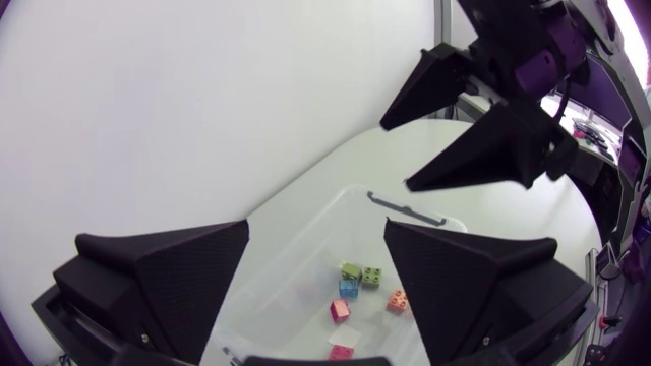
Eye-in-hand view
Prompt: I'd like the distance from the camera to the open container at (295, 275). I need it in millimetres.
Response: It's 277 millimetres away.

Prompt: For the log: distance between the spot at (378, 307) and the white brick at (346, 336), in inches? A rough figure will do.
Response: Straight line: 3 inches.

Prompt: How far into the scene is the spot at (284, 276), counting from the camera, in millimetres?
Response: It's roughly 260 millimetres from the lens.

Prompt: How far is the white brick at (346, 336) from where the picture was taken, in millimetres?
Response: Maybe 298 millimetres.

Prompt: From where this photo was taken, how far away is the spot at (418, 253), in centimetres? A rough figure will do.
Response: Depth: 8 centimetres.

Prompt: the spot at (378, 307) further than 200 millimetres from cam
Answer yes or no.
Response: Yes

